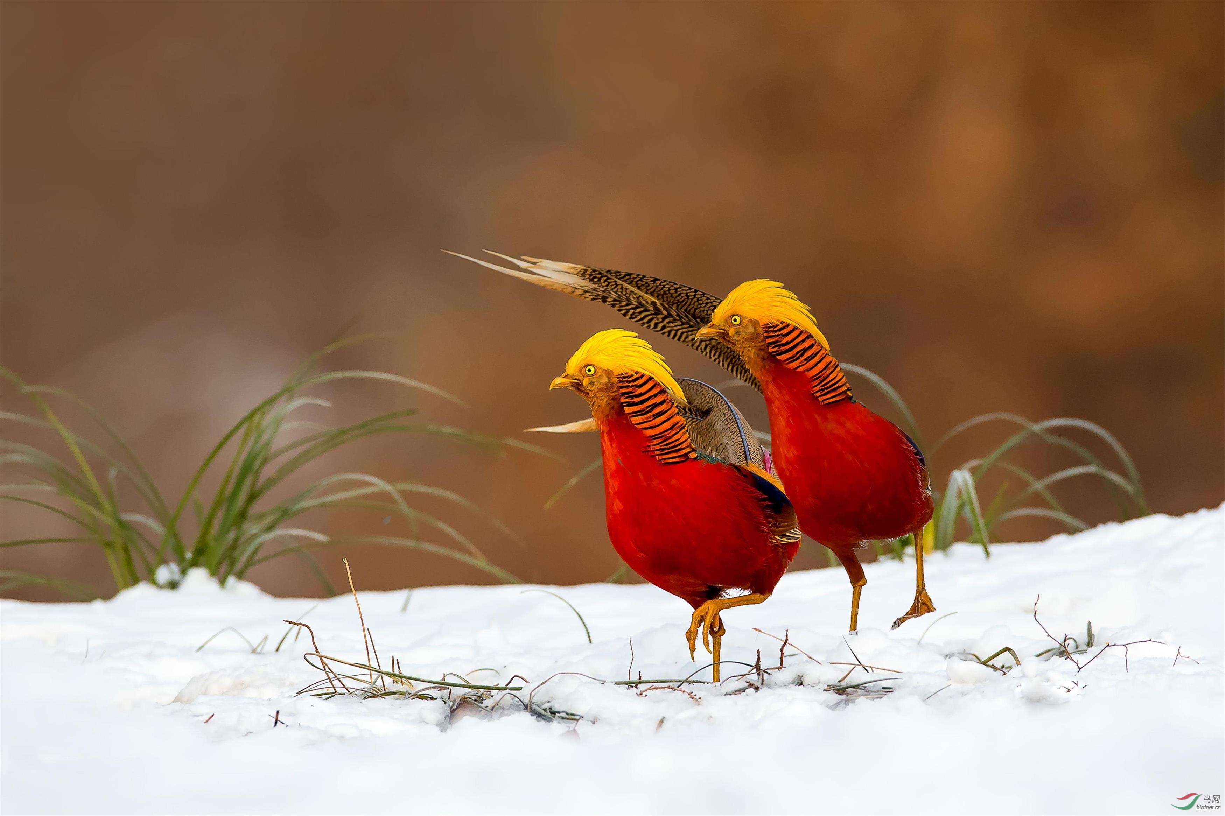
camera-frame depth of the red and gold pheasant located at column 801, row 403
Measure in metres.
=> About 1.26 meters from the camera.
